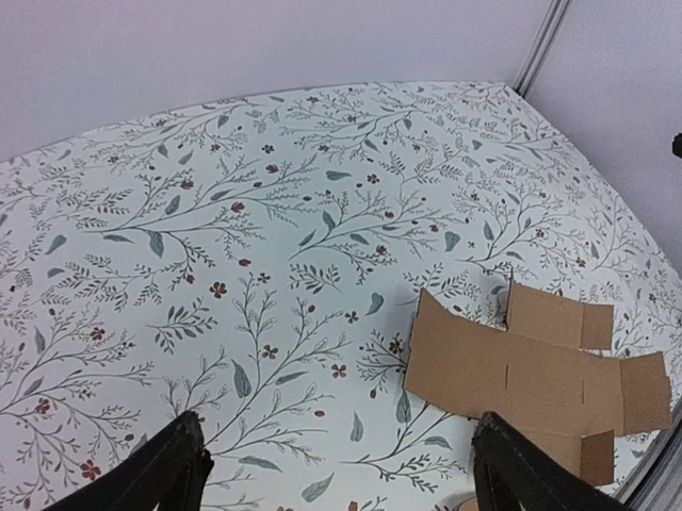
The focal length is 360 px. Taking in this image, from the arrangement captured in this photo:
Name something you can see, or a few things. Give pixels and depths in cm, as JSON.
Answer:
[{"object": "box", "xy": [512, 367], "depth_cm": 32.5}]

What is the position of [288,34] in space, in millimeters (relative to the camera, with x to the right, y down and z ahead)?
(-74, -322, 474)

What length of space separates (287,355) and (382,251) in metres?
0.152

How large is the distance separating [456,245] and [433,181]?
0.344ft

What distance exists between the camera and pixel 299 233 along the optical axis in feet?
1.268

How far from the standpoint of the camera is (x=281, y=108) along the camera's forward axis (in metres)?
0.520

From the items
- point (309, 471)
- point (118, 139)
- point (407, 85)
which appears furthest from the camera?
point (407, 85)

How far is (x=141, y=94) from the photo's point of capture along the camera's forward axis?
1.459 ft

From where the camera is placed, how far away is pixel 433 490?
25.2cm

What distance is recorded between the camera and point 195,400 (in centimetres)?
27.0

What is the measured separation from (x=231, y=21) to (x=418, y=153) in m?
0.328

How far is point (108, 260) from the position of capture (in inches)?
13.00

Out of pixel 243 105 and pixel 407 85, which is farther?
pixel 407 85

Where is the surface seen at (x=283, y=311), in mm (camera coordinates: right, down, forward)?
(-50, 57, 332)

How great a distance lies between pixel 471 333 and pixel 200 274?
27.5 cm

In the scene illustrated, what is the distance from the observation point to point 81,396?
0.248 m

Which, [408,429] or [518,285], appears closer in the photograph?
[408,429]

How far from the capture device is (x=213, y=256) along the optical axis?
1.161ft
